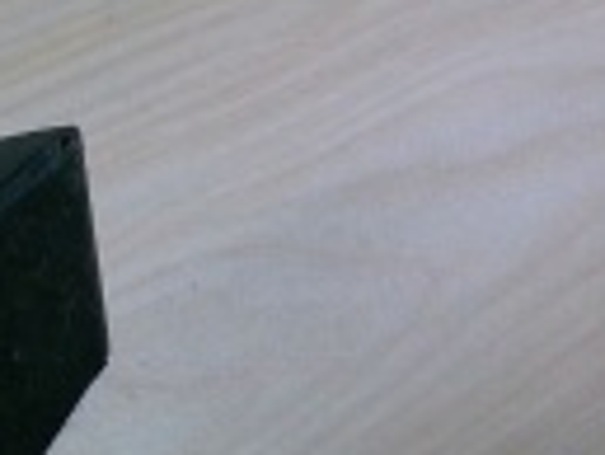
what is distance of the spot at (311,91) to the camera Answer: The camera is 208 mm from the spot at (311,91).
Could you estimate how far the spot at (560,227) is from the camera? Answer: Approximately 189 mm.
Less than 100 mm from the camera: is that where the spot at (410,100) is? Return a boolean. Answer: false
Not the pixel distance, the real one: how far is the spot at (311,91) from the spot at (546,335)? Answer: That's roughly 68 mm.
